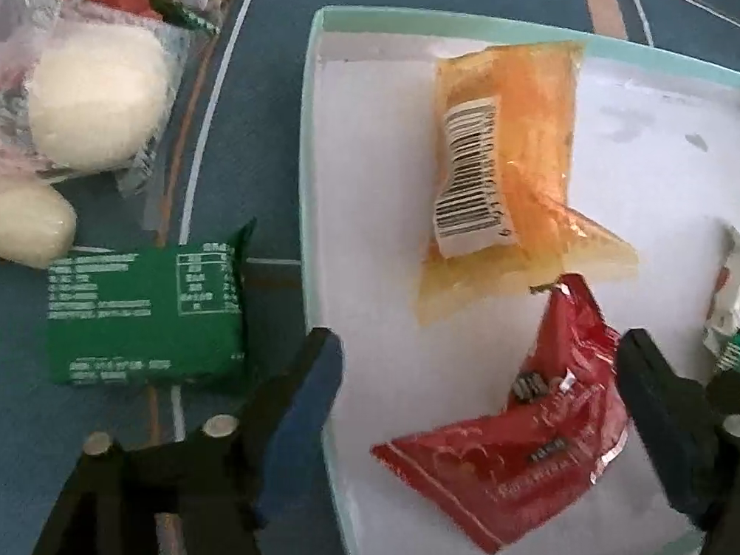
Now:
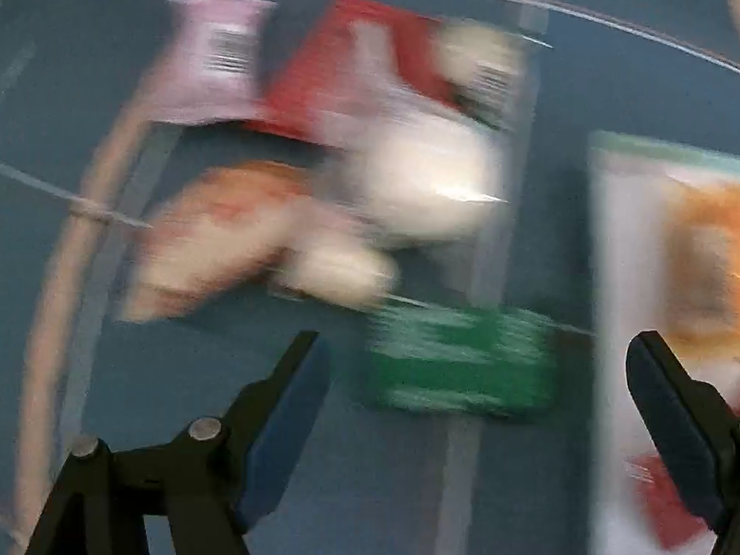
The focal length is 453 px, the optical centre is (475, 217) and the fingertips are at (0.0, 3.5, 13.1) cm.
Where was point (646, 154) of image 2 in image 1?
[394, 28]
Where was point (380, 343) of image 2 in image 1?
[52, 305]
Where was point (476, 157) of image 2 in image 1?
[151, 62]
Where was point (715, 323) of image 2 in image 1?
[480, 234]
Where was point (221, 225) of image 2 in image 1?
out of view
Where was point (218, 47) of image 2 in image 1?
out of view
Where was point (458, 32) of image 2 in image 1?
out of view
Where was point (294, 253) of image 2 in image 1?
out of view
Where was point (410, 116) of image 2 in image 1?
[66, 26]
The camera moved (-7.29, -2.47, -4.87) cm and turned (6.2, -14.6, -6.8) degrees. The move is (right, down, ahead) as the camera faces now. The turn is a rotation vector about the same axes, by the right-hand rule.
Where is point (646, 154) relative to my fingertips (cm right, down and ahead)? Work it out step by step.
Same point in image 1: (394, 28)
Lens distortion: too large to triangulate
Depth ≈ 23.2 cm
Right of the camera ≈ 9.3 cm
Down from the camera ≈ -3.4 cm
Offset = (right, down, depth) - fingertips = (9.3, -3.4, 23.2) - (0.0, 3.5, 13.1) = (9.3, -6.9, 10.1) cm
Between the fingers? no
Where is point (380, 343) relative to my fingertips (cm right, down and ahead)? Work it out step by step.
Same point in image 1: (52, 305)
Lens distortion: too large to triangulate
Depth ≈ 16.5 cm
Right of the camera ≈ -3.6 cm
Down from the camera ≈ 4.8 cm
Offset = (right, down, depth) - fingertips = (-3.6, 4.8, 16.5) - (0.0, 3.5, 13.1) = (-3.6, 1.3, 3.4) cm
Between the fingers? no
